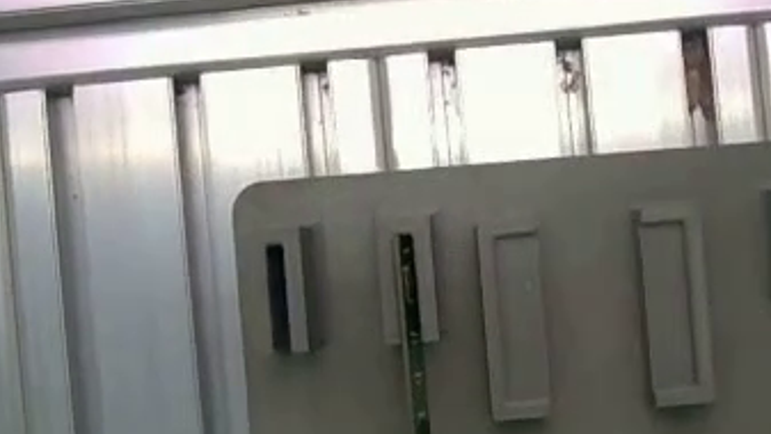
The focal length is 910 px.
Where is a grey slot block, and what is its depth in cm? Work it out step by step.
Location: (666, 227)
Edges: (667, 203), (681, 406)
Apparent size = √((681 - 667)² + (406 - 203)²) = 203 px
Physical size ≈ 5.9 cm
Depth = focal length · physical size / apparent size = 910 · 5.9 / 203 = 26.4 cm
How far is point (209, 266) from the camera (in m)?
0.281
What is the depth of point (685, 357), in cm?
26.4
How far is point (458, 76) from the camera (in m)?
0.283
